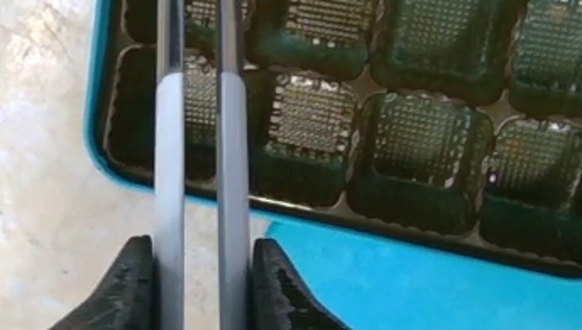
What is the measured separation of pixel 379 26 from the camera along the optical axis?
0.816 feet

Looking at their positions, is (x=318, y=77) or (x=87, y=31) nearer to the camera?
(x=318, y=77)

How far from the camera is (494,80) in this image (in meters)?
0.244

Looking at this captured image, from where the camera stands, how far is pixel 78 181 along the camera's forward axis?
317 mm

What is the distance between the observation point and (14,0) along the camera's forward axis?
0.998ft

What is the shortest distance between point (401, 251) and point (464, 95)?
0.071m

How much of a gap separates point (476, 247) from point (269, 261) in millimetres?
126

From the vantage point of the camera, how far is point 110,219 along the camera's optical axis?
1.042ft

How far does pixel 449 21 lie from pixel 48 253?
0.663 feet

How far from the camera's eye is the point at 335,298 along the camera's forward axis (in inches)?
11.63

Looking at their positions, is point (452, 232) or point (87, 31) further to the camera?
point (87, 31)

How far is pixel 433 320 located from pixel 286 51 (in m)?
0.121

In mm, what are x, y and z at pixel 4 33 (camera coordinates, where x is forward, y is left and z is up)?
(308, 125, 57)

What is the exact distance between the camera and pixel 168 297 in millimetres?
110

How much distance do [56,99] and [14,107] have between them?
0.021 metres

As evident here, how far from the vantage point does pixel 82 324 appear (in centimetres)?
9.6

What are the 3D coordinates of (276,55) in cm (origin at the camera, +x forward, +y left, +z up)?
(25.5, 0.6, 3.8)

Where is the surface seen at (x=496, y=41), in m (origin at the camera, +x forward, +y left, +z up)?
(0.242, -0.066, 0.040)

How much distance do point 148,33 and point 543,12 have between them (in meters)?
0.130

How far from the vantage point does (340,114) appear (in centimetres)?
25.4
